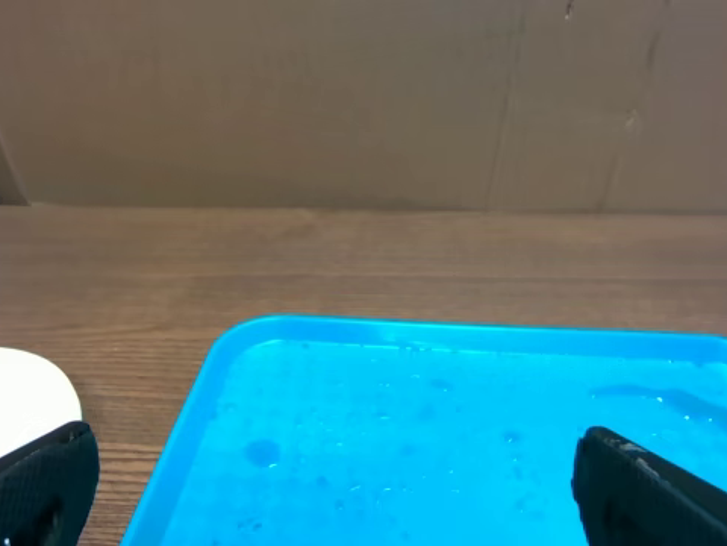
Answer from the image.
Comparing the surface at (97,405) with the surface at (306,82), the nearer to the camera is the surface at (97,405).
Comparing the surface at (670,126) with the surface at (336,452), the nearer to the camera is the surface at (336,452).
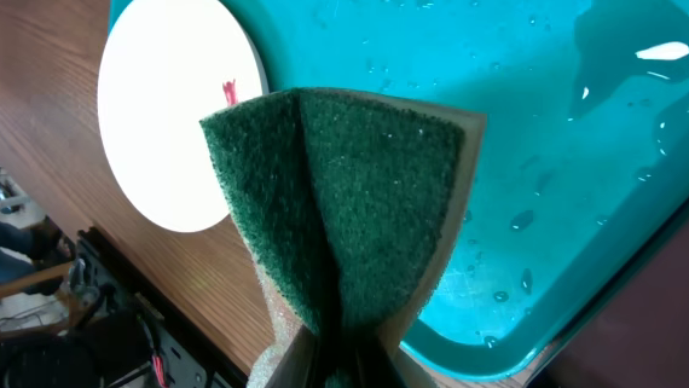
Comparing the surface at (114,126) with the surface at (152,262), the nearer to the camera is the surface at (114,126).
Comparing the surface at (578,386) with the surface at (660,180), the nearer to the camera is the surface at (660,180).
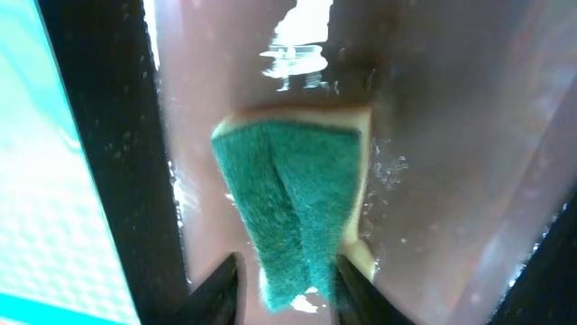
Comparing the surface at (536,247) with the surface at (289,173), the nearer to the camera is the surface at (289,173).
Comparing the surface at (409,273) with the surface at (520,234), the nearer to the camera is the surface at (520,234).
